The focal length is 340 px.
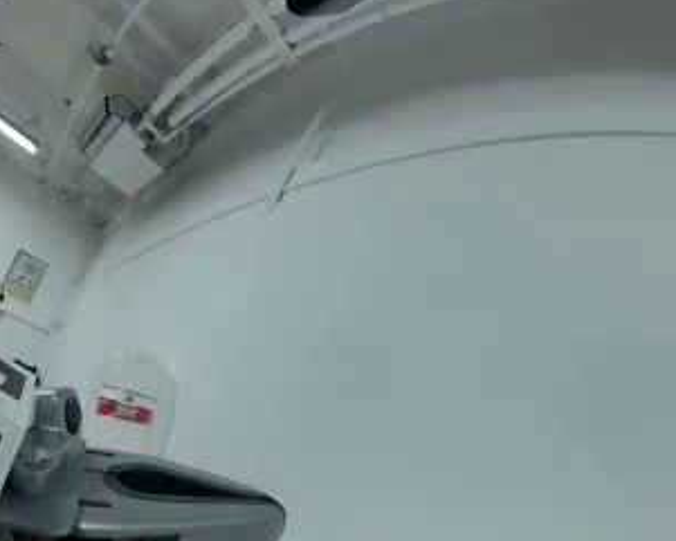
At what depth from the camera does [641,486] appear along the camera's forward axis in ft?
0.995

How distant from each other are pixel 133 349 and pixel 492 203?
1295mm

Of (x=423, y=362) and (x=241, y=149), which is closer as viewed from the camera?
(x=423, y=362)

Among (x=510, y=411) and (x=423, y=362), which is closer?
(x=510, y=411)

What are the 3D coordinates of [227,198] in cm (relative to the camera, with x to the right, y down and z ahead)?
(-61.1, -41.0, 200.8)

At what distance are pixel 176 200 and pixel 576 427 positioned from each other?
3008mm

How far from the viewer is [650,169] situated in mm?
636

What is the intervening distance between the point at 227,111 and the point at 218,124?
25.2cm

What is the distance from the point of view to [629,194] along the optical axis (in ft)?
2.063

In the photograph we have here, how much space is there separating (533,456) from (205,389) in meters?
1.061

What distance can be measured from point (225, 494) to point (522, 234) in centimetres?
78.7

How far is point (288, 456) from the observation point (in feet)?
2.478

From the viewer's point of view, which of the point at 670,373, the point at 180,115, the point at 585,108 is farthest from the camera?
the point at 180,115

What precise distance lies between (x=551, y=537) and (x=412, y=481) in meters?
0.278

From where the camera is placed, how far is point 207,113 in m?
3.107

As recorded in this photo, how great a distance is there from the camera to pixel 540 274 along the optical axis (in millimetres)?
642

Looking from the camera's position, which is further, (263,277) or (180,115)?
(180,115)

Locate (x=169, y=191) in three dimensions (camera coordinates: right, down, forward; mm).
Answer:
(-1491, -742, 3140)

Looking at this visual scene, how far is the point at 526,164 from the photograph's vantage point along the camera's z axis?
0.867m

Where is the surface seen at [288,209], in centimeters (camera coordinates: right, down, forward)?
(-20.2, -24.9, 147.6)

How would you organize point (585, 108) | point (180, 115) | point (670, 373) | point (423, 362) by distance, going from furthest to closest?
point (180, 115), point (585, 108), point (423, 362), point (670, 373)

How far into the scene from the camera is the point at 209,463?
0.924m

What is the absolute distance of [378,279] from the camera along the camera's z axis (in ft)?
3.009
